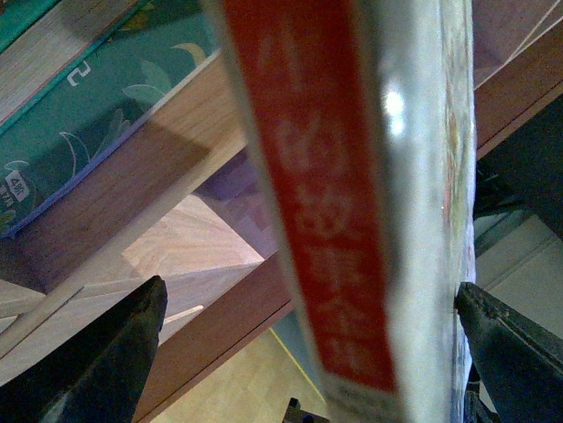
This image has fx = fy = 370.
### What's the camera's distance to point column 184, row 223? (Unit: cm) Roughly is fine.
approximately 55 cm

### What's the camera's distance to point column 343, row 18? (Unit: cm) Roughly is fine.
approximately 6 cm

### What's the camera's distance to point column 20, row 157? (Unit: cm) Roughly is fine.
approximately 23 cm

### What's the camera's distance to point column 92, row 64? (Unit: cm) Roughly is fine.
approximately 23 cm

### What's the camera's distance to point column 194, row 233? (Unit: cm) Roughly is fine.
approximately 56 cm

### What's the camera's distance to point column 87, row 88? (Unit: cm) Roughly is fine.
approximately 23 cm

